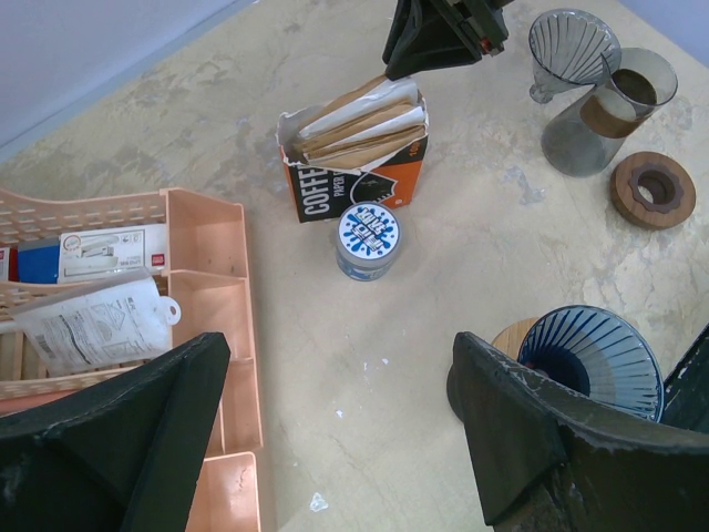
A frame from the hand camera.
is the small blue-white can thinner than 9.9 cm across
Yes or no?

yes

The filter at <587, 348> or the orange organiser: which one is farther away from the camera?

orange organiser

What's the camera depth reading for the small blue-white can in centimeters? Digits only.

42.7

